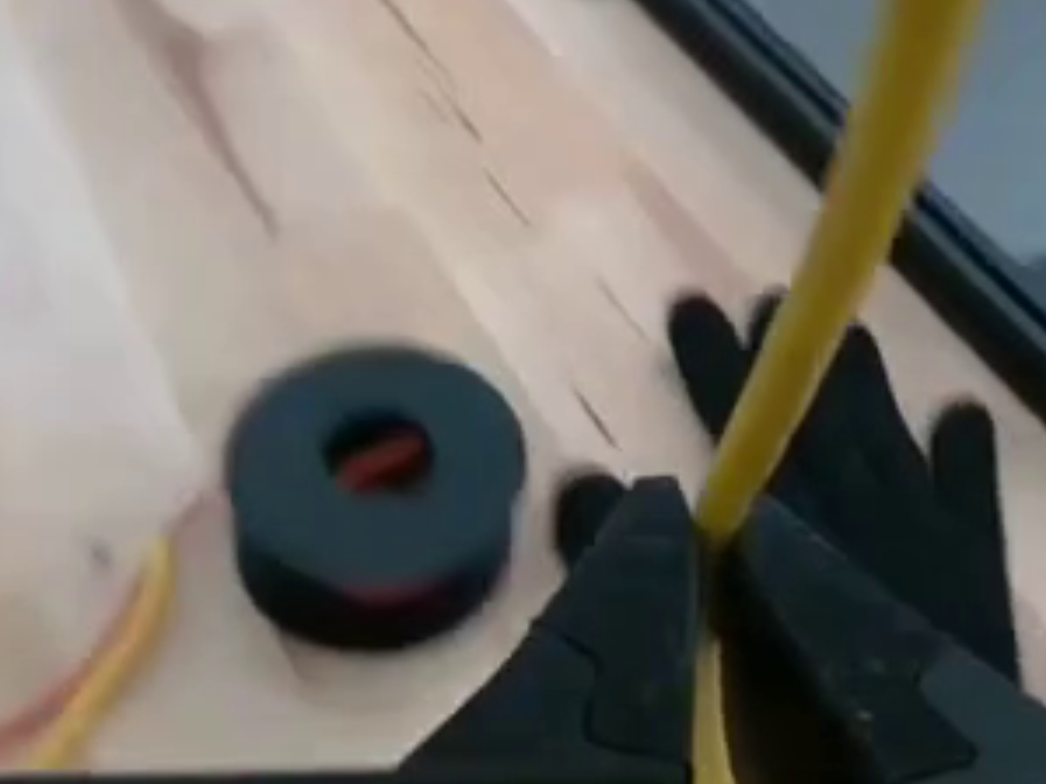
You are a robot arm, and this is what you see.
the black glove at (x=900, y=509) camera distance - 12 inches.
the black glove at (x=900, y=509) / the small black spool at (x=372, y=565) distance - 5 inches.
